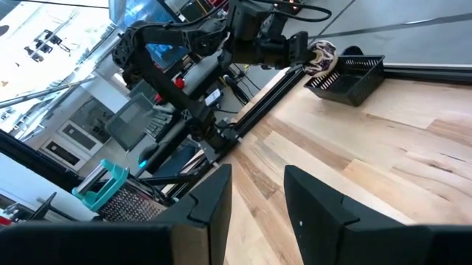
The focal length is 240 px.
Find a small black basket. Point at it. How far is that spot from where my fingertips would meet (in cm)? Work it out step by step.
Where the fingertips would meet: pixel (259, 174), depth ≈ 10.9 cm
Small black basket: pixel (346, 76), depth ≈ 60.0 cm
Forward = object depth - fingertip depth = 60.0 - 10.9 = 49.1 cm
Right of the fingertips ≈ 26.6 cm
Down from the fingertips ≈ -16.1 cm
Total distance = √(forward² + right² + down²) = √(49.1² + 26.6² + (-16.1)²) = 58.1 cm
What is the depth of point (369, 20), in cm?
268.9
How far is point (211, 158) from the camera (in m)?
0.748
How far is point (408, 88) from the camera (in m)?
0.448
